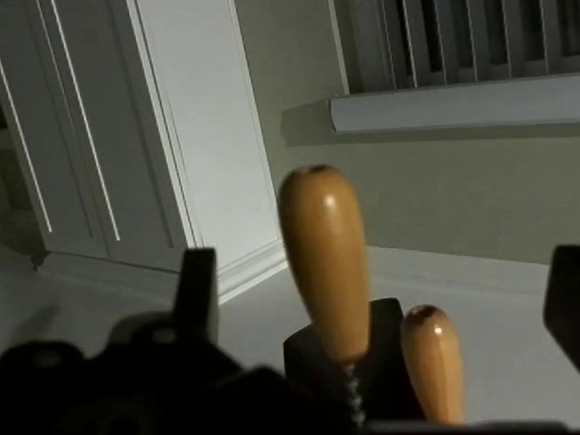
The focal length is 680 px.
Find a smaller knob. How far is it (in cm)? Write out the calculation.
Position in the image: (435, 367)
Opposite edges: (407, 369), (462, 361)
Span in the image = sqrt((462 - 407)^2 + (369 - 361)^2) = 56 px
Physical span: about 1.5 cm
Depth = focal length * physical span / span in the image = 680 * 1.5 / 56 = 18.2 cm
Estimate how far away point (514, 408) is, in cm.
114.3
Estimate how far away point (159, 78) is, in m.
1.745
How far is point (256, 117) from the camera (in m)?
1.975
